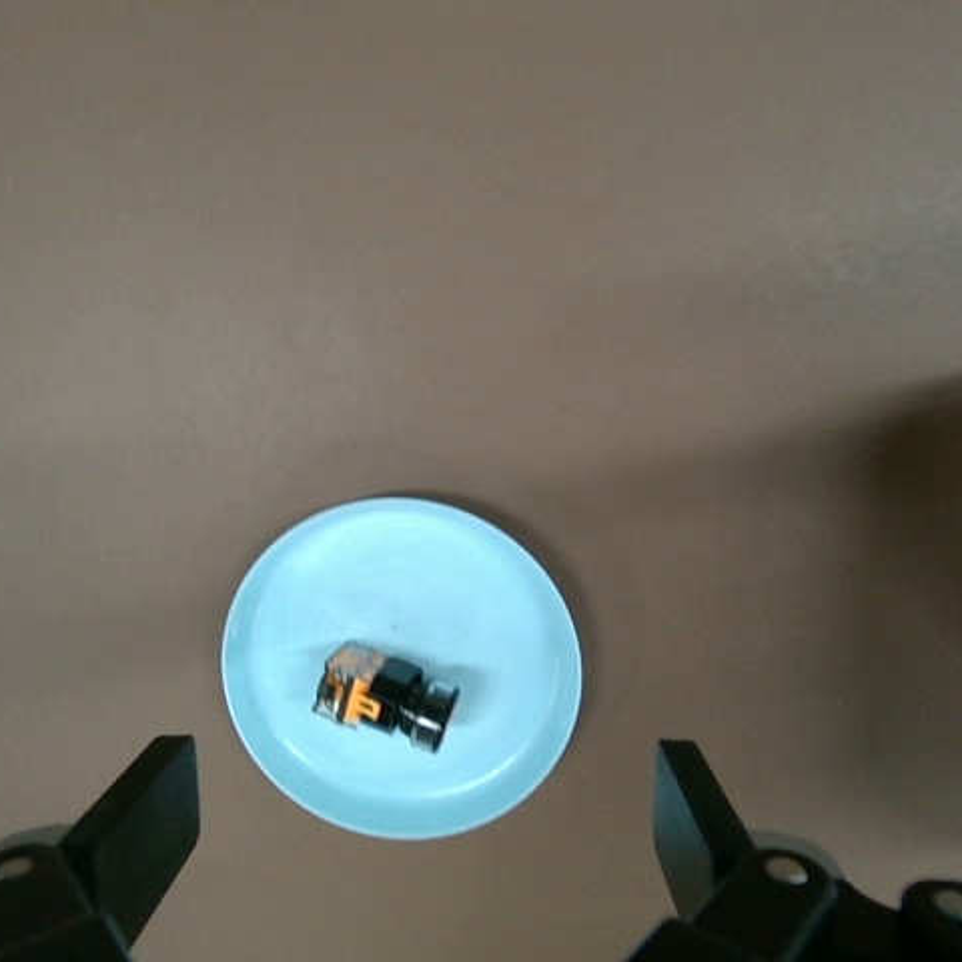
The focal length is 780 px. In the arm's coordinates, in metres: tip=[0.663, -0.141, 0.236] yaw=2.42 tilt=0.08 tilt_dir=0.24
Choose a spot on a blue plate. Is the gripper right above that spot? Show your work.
Blue plate: at (409, 576)
Going straight down, the gripper lands at: (475, 544)
Gap right in the image ≈ -0.034 m
Gap up in the image ≈ -0.018 m
Image right, in the arm's axes = (cos(yaw), sin(yaw)) = (cos(2.42), sin(2.42)) = (-0.751, 0.661)
Image up, in the arm's axes = (-sin(yaw), cos(yaw)) = (-0.661, -0.751)
Move = gap right * image right + gap up * image up = -0.034 * (-0.751, 0.661) + (-0.018) * (-0.661, -0.751) = (0.037, -0.009) m
New position = tip + move = (0.663, -0.141) + (0.037, -0.009) = (0.700, -0.150) m
Distance to move = sqrt(0.037^2 + (-0.009)^2) = 0.038 m
Lined up (within 0.02 m)? 0.038 >= 0.02, so no
